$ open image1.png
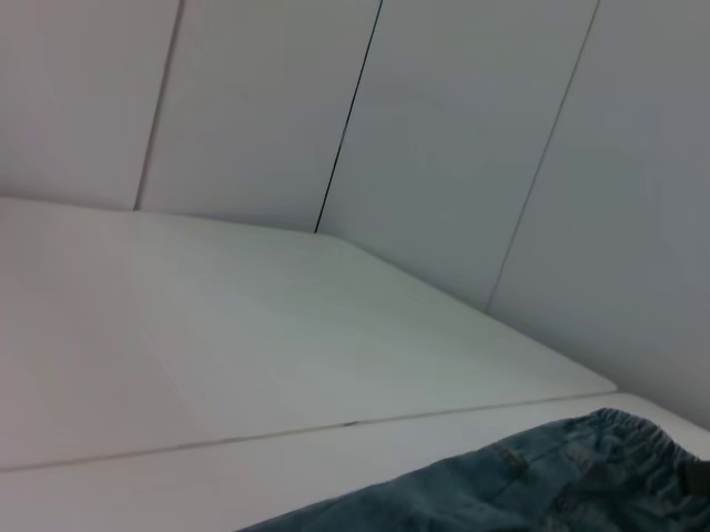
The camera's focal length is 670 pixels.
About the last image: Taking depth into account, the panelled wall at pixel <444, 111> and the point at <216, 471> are 848 mm apart.
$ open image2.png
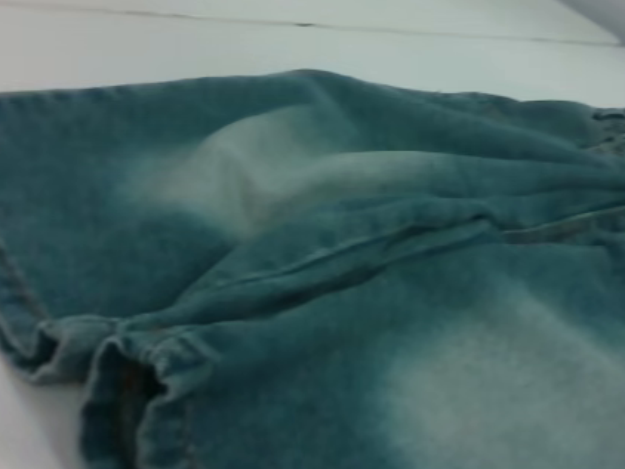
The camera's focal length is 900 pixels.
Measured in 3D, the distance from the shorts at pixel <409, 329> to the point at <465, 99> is 268 mm.
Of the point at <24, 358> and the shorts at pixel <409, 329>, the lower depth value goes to the point at <24, 358>.
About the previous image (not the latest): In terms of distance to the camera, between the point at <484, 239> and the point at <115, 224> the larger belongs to the point at <484, 239>.
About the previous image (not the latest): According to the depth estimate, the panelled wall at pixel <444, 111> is 1120 mm from the camera.
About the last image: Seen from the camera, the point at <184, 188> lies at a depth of 370 mm.
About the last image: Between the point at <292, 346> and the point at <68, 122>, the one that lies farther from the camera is the point at <68, 122>.
